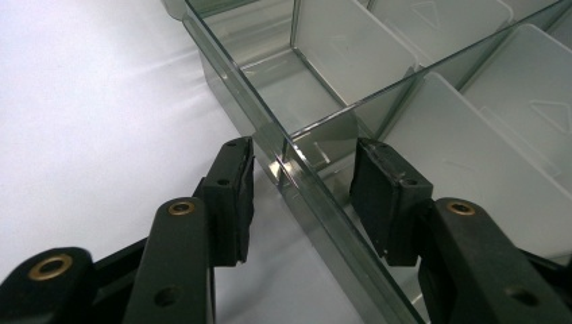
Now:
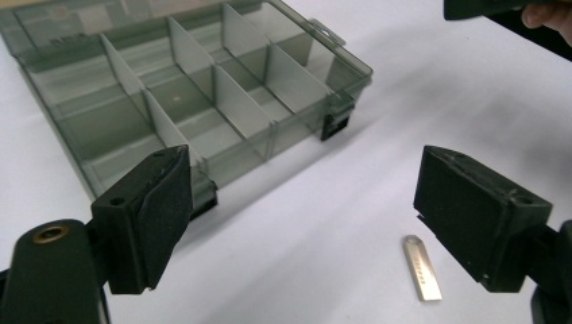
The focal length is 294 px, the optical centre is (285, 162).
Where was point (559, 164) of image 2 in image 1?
out of view
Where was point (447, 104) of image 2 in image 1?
out of view
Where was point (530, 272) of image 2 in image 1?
on the gripper
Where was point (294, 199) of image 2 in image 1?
out of view
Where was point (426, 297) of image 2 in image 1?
out of view
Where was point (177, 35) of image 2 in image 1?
out of view
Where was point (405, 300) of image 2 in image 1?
out of view
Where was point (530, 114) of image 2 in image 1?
out of view
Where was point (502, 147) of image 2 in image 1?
out of view
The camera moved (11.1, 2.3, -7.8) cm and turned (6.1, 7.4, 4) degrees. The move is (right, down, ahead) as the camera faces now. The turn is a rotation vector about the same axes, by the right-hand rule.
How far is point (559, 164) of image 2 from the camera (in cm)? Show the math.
Same point in image 1: out of view, so can't triangulate
Depth by eye ≈ 25.8 cm
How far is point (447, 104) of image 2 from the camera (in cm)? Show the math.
Same point in image 1: out of view, so can't triangulate
Depth by eye ≈ 28.1 cm
